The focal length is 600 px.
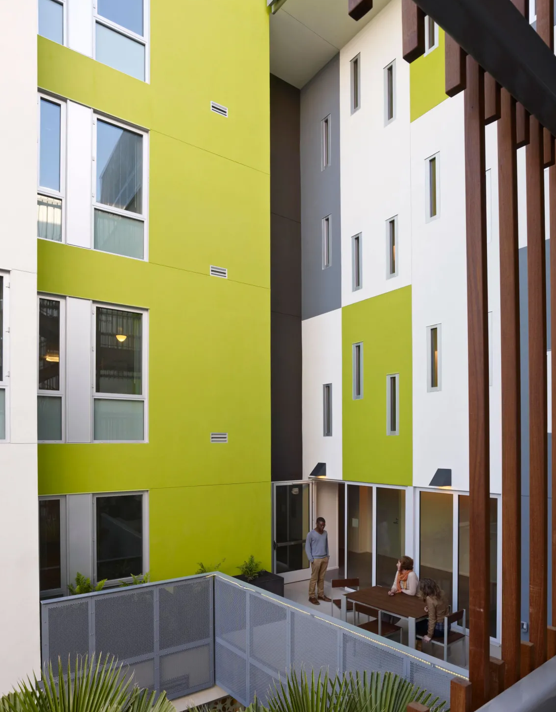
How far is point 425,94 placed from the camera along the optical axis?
927 cm

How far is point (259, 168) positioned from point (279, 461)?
5.35 m

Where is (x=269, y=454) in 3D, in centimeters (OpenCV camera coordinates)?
(-14, 158, 986)

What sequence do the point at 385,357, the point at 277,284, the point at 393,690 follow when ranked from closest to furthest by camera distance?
the point at 393,690, the point at 385,357, the point at 277,284

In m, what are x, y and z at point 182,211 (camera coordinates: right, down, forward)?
(-1.43, -2.18, 8.97)

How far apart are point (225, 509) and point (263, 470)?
0.93m

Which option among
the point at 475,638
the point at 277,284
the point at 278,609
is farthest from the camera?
the point at 277,284

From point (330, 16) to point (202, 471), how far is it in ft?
27.0

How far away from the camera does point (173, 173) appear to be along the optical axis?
885 cm

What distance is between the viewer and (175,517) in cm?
860

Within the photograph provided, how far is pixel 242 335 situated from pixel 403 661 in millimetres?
6026

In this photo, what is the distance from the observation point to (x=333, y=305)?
1143 centimetres

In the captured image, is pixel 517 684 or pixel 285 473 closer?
pixel 517 684

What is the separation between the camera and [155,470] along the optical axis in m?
8.41

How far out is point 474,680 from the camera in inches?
56.4

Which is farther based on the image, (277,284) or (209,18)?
(277,284)

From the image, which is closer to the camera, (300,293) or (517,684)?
(517,684)

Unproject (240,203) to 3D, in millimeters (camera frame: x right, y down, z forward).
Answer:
(-615, -2499, 9764)

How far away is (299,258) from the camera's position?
488 inches

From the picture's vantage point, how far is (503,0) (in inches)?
48.4

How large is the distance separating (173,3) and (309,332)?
20.4ft

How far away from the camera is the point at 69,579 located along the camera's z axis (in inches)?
296

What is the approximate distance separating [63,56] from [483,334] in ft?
26.1
